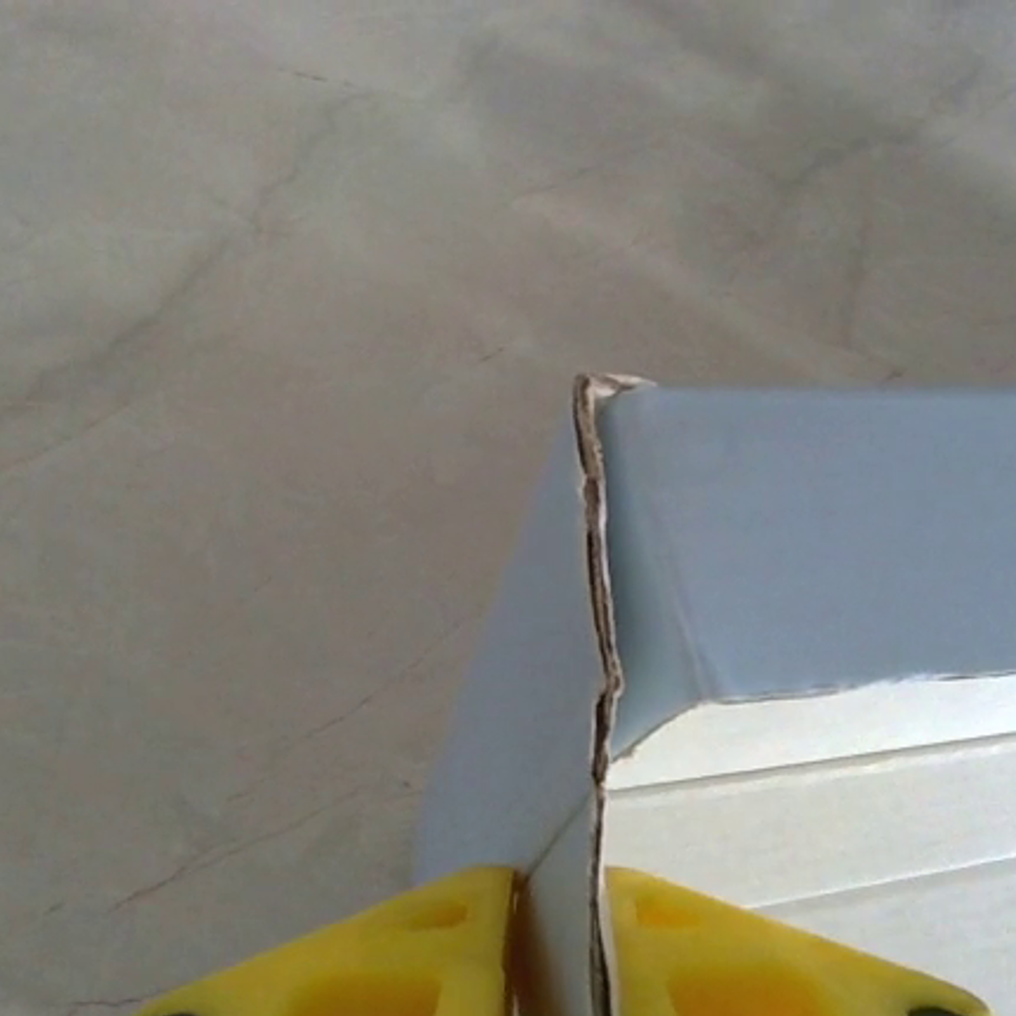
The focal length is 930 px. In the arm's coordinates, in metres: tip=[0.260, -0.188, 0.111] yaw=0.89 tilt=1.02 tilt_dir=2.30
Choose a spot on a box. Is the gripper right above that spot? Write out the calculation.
Box: pixel (929, 677)
Where the gripper would land: (550, 919)
Gap right in the picture ~ 0.024 m
Gap up in the picture ~ 0.015 m
Picture right, in the arm's axes = (cos(yaw), sin(yaw)) = (cos(0.89), sin(0.89)) = (0.629, 0.777)
Picture up, in the arm's axes = (-sin(yaw), cos(yaw)) = (-0.777, 0.629)
Move = gap right * picture right + gap up * picture up = 0.024 * (0.629, 0.777) + 0.015 * (-0.777, 0.629) = (0.003, 0.028) m
Goal = tip + move = (0.260, -0.188) + (0.003, 0.028) = (0.263, -0.160) m
Distance to move = sqrt(0.003**2 + 0.028**2) = 0.028 m
Lined up (within 0.02 m)? 0.028 >= 0.02, so no
